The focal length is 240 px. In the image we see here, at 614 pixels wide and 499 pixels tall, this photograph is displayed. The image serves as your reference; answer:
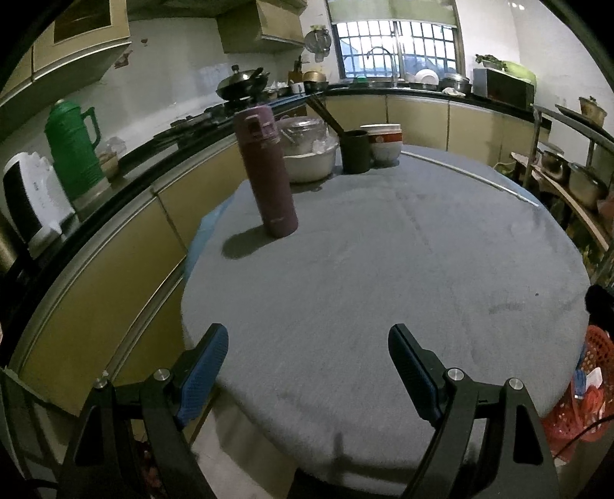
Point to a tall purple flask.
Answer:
[266, 172]

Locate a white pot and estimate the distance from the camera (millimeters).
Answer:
[311,161], 495 millimeters

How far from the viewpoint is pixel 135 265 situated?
428 millimetres

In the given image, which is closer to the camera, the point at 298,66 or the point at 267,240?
the point at 267,240

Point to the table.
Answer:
(383, 268)

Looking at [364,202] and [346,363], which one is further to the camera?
[364,202]

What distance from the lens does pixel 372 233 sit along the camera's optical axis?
1.239 feet

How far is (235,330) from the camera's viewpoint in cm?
28.4

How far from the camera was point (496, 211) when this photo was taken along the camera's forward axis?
1.217 ft

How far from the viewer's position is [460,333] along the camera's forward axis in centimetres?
22.5

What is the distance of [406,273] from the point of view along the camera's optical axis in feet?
1.003

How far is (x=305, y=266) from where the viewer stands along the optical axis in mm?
349

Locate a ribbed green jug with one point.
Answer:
(75,153)

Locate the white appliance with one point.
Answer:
[34,200]

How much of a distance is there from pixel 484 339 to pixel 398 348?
20.8 cm

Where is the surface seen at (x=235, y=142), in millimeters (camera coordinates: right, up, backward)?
(-230, 391, -669)

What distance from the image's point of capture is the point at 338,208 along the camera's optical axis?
1.477 feet

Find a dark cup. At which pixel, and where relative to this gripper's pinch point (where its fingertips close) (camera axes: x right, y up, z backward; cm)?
[354,152], offset (12.0, 30.9, -39.8)

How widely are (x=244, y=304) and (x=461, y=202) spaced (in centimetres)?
46.5

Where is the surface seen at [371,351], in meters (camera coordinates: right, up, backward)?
(0.071, -0.095, -0.237)

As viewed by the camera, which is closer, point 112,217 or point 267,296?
point 267,296

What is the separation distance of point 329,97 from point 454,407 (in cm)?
171.7

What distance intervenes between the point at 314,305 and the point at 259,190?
19.8 centimetres
